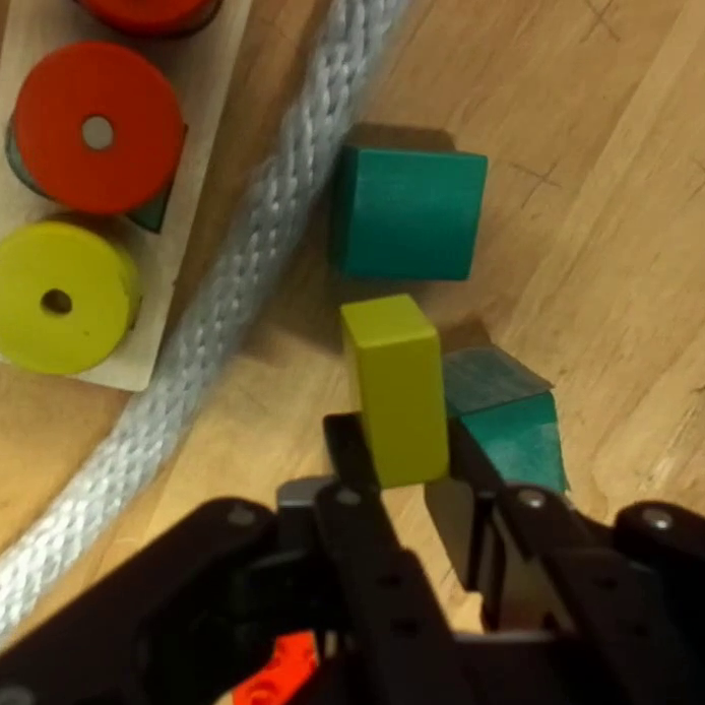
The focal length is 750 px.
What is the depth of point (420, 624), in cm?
9.0
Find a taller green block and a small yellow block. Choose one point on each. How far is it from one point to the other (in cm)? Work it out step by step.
Taller green block: pixel (406, 191), depth ≈ 18.6 cm
Small yellow block: pixel (393, 341), depth ≈ 14.7 cm
Offset in the image plane ≈ 4.0 cm
Depth offset = 18.6 - 14.7 = 3.9 cm
Distance = sqrt(offset in the image plane^2 + depth offset^2) = sqrt(4.0^2 + 3.9^2) = 5.6 cm
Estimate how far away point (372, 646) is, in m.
0.085
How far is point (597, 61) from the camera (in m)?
0.205
